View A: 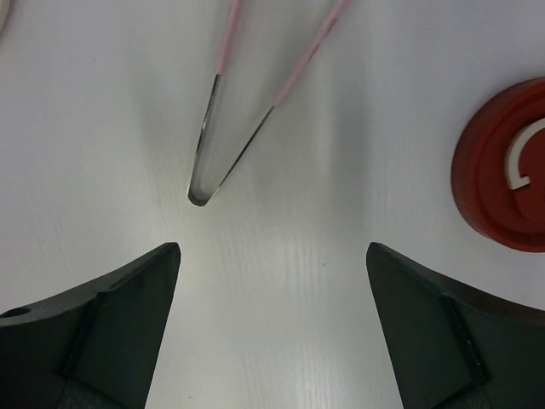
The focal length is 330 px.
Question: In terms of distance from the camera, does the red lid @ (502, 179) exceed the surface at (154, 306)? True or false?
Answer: true

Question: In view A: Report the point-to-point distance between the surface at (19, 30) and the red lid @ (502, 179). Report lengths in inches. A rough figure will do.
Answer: about 13 inches

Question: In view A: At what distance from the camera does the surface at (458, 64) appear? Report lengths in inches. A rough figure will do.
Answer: about 8 inches

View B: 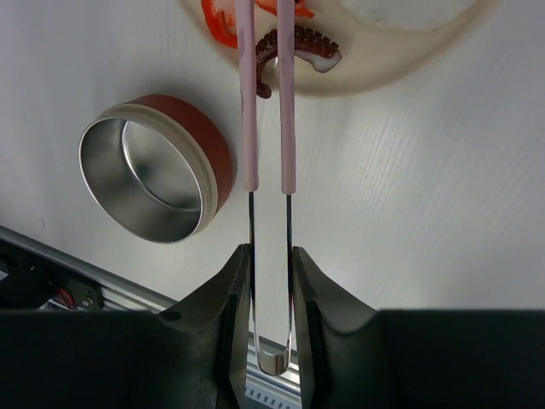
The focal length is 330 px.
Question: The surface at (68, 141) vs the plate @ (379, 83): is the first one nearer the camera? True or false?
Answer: false

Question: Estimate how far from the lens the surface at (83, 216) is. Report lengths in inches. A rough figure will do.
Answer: about 15 inches

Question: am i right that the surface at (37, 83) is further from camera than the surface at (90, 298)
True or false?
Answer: false

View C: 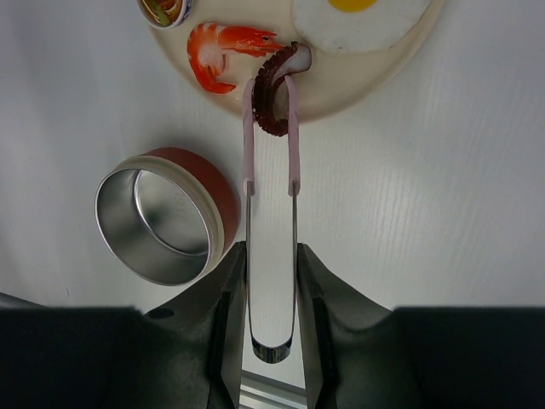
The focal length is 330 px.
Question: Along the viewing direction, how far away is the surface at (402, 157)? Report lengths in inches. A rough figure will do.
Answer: about 9 inches

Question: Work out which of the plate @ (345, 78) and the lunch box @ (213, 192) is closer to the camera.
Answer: the plate

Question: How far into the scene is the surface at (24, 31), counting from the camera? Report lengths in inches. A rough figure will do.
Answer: about 12 inches

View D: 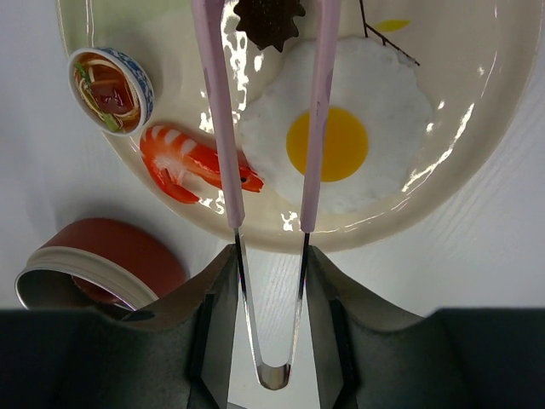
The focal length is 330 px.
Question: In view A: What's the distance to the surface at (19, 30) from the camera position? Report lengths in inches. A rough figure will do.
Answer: about 8 inches

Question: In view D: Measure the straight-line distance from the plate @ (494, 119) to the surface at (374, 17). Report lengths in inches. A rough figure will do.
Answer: about 3 inches

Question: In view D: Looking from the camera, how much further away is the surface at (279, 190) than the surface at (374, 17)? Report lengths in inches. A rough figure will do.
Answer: about 2 inches

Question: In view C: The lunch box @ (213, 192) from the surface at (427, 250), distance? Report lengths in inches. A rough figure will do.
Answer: about 7 inches

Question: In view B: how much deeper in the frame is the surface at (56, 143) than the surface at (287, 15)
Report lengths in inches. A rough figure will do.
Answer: about 9 inches

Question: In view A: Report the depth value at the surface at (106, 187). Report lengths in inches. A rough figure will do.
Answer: about 9 inches

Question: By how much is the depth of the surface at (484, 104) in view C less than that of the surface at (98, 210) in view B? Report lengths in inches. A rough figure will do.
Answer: 7 inches

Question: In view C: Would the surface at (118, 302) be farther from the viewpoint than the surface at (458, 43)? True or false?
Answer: true

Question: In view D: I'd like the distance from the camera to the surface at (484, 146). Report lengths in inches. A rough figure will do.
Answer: about 6 inches

